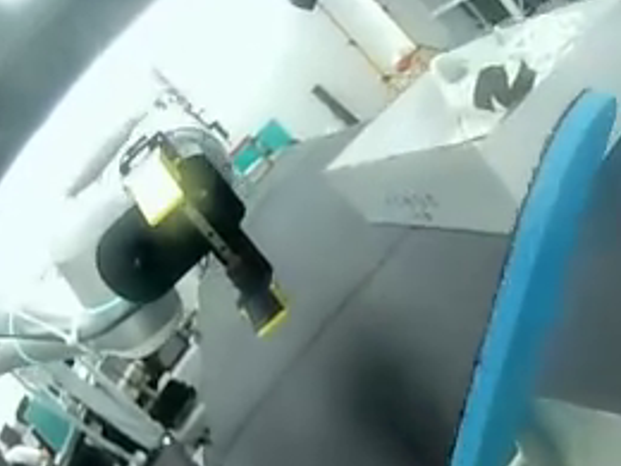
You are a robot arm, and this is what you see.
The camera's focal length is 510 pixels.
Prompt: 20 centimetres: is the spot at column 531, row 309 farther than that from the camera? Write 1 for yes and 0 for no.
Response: 0

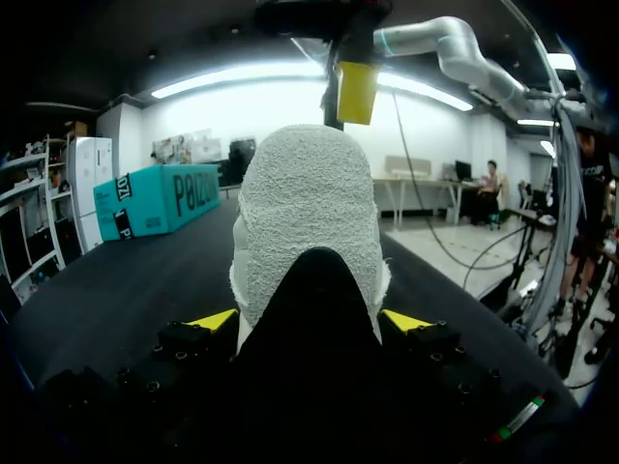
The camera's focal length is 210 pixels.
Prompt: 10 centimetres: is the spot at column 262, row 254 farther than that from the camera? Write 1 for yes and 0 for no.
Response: 0

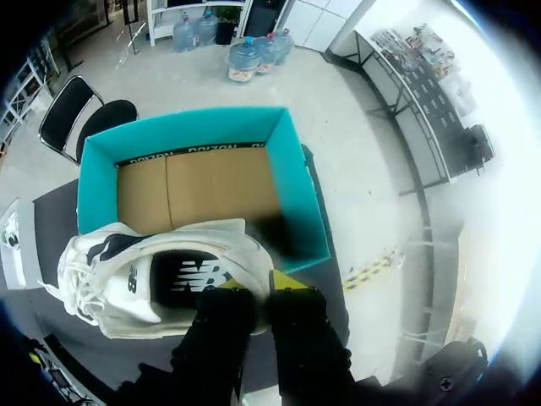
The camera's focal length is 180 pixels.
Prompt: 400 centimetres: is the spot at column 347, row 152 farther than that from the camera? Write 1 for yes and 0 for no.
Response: 0

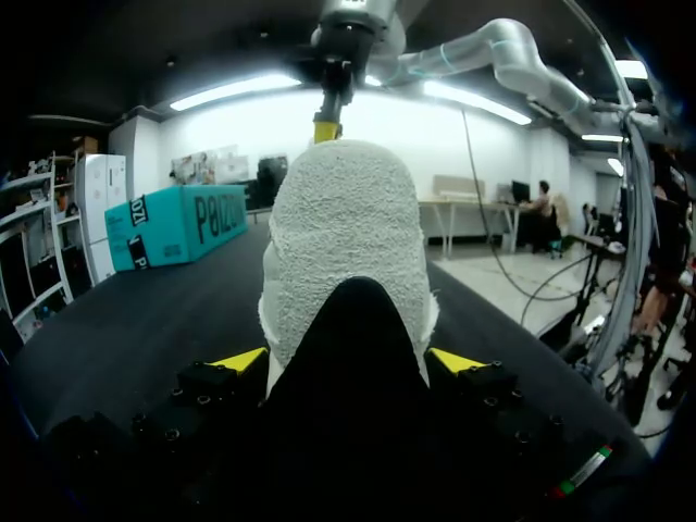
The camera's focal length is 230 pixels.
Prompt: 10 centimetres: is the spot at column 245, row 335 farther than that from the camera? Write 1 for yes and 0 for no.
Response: 1

